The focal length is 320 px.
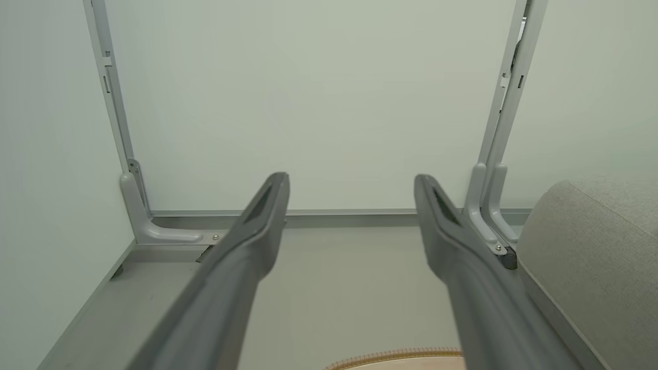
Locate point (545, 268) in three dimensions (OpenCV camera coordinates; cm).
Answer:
(44.6, 17.2, 62.9)

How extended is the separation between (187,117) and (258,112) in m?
0.17

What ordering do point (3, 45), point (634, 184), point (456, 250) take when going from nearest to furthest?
point (456, 250)
point (3, 45)
point (634, 184)

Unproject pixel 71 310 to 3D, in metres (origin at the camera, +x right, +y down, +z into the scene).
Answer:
(-0.459, 0.224, 0.568)

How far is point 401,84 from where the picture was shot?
2.583 feet

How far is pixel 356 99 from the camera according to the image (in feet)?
2.61

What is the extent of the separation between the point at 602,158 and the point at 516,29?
528 millimetres

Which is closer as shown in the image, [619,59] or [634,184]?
[634,184]

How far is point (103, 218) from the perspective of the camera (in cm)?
65.2

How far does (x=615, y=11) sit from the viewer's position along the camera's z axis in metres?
0.73

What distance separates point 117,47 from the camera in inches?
27.36

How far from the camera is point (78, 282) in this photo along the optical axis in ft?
1.92

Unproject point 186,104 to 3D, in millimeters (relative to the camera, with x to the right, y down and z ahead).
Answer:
(-347, -197, 770)

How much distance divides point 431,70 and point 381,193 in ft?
1.20

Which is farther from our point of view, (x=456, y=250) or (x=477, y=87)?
(x=477, y=87)

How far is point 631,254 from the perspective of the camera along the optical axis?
463mm

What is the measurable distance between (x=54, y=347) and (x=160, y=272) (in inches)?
11.42

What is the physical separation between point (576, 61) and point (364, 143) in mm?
611

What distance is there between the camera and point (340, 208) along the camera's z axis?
94.6cm

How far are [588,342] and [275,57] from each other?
2.769ft

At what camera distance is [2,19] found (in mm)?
397

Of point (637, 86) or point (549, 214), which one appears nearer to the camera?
point (549, 214)

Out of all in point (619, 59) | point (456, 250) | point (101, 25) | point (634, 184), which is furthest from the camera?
point (619, 59)
